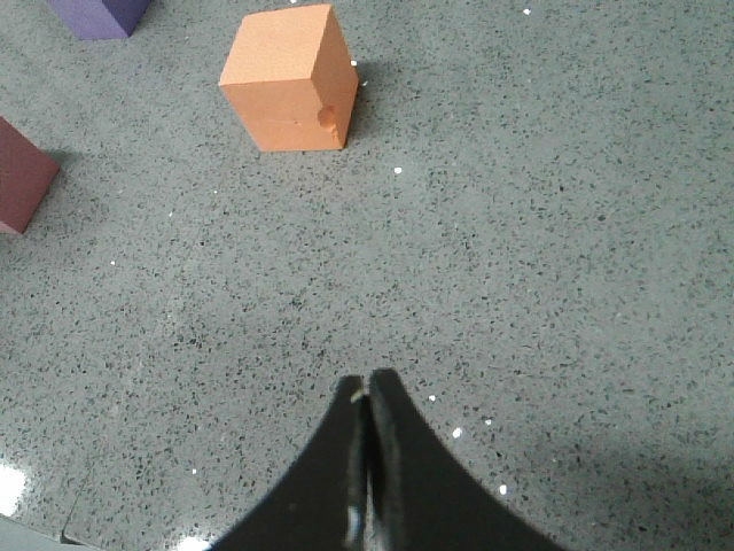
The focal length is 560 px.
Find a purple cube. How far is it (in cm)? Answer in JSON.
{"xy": [93, 20], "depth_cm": 49.7}
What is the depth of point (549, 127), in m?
0.328
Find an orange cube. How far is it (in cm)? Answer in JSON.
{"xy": [289, 79], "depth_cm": 31.9}
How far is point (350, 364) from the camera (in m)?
0.292
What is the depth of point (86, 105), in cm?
47.3
